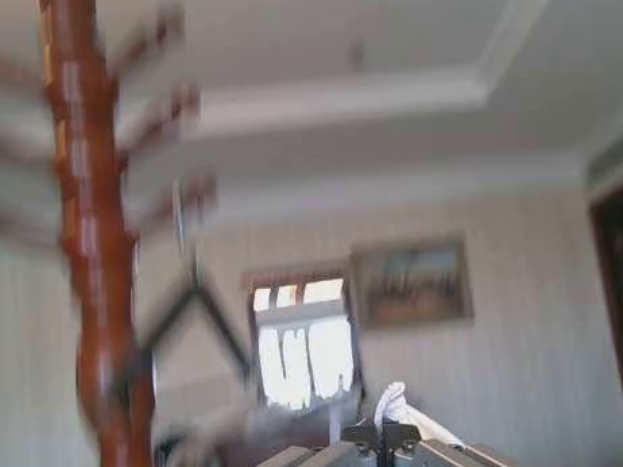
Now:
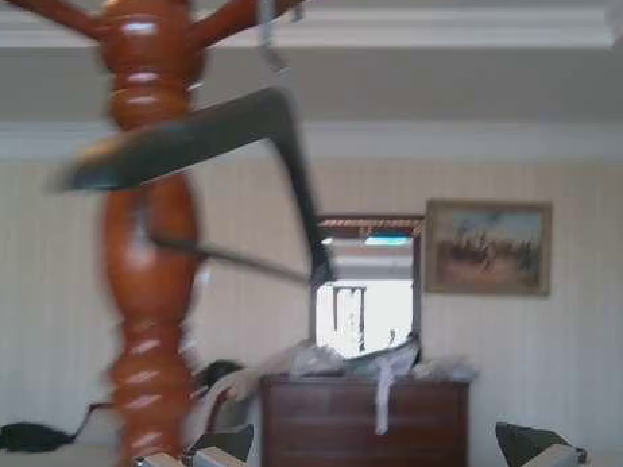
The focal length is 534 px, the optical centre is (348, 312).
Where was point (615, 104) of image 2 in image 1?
[501, 142]
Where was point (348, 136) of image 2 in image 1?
[267, 199]
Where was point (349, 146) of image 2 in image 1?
[269, 207]
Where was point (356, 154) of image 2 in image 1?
[277, 214]
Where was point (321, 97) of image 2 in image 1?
[236, 169]
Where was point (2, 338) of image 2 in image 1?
out of view
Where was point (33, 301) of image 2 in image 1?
out of view
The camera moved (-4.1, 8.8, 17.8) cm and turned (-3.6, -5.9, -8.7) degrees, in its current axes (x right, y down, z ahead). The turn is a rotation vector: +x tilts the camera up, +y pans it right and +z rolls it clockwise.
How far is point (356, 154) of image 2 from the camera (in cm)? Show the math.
Match in image 1: (277, 214)
Lens distortion: small
Corrected for the turn = (277, 214) rotated by (3.6, 5.9, 8.7) degrees = (350, 174)
Disparity in y = 174 - 154 = 20 px
Pixels from centre = 174 - 312 = -138 px
Depth = (focal length · move down - pixels from centre · move ahead) / disparity = (534 · 8.8 - (-138) · 17.8) / 20 = (4699.2 - (-2456.4)) / 20 = 7155.6 / 20 = 357.8 cm
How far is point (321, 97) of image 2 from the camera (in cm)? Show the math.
Match in image 1: (236, 169)
Lens distortion: small
Corrected for the turn = (236, 169) rotated by (3.6, 5.9, 8.7) degrees = (316, 123)
Disparity in y = 123 - 97 = 26 px
Pixels from centre = 123 - 312 = -189 px
Depth = (focal length · move down - pixels from centre · move ahead) / disparity = (534 · 8.8 - (-189) · 17.8) / 26 = (4699.2 - (-3364.2)) / 26 = 8063.4 / 26 = 310.1 cm
